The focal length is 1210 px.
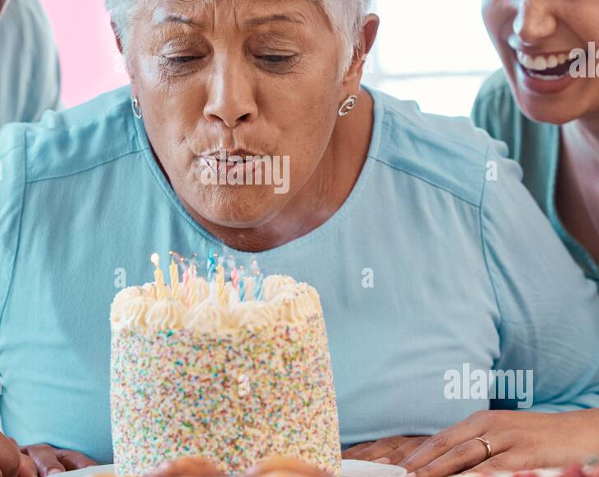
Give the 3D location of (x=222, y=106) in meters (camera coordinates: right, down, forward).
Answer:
(-0.09, -0.15, 1.34)

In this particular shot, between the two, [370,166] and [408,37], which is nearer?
[370,166]

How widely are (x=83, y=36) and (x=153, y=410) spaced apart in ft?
6.13

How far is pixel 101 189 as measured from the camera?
63.3 inches

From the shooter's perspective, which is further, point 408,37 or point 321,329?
point 408,37

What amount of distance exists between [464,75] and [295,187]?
5.12 ft

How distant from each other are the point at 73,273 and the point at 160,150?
221 millimetres

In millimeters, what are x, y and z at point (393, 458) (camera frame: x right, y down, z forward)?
(109, 257, 1423)

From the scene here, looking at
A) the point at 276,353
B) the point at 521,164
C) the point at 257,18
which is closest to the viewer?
the point at 276,353

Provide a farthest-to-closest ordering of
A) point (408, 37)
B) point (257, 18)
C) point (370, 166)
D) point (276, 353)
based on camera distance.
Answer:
point (408, 37), point (370, 166), point (257, 18), point (276, 353)

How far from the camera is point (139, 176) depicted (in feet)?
5.26

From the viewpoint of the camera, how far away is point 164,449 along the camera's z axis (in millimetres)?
1128

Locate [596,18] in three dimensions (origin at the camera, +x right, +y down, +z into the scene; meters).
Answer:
(0.46, -0.34, 1.88)

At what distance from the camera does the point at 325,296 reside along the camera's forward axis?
5.14ft

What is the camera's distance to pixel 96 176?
1614 millimetres

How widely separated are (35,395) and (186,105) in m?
0.45

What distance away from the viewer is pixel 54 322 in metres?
1.56

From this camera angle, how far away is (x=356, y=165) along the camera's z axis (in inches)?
65.1

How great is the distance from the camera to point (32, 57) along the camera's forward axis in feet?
7.54

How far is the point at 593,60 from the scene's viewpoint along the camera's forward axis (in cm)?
190

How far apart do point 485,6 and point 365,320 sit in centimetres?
67

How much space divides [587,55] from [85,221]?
0.84 meters
